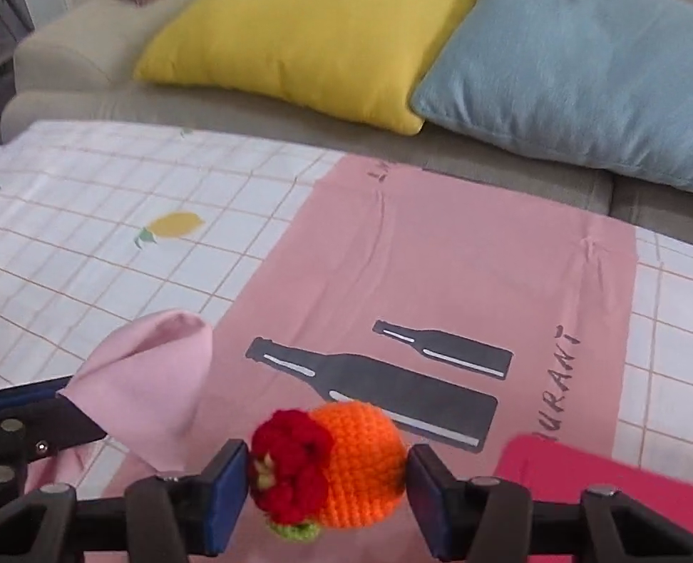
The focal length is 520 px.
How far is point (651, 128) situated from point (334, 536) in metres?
0.434

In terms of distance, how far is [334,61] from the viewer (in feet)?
1.760

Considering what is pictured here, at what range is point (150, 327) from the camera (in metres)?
0.176

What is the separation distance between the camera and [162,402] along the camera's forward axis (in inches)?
6.52

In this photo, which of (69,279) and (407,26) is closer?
(69,279)

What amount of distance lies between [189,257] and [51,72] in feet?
2.087

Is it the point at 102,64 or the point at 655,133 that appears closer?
the point at 655,133

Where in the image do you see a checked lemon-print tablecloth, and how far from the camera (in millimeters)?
(89, 220), 507 millimeters

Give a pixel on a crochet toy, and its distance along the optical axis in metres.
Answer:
(339,469), 0.128 metres

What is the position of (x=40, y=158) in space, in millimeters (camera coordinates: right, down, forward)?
(-403, -173, 617)

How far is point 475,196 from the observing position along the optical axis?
1.550 feet

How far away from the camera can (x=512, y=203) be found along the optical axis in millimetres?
462

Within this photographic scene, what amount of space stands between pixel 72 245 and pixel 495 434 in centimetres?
42.1

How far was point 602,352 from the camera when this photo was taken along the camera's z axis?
0.351m

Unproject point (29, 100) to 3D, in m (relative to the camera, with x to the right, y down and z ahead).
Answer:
(-0.574, -0.345, 0.818)

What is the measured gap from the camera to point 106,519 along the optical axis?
7.9 centimetres

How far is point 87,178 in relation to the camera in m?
0.561

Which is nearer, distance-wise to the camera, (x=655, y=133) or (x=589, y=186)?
(x=655, y=133)

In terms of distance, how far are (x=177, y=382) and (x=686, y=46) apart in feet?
1.961
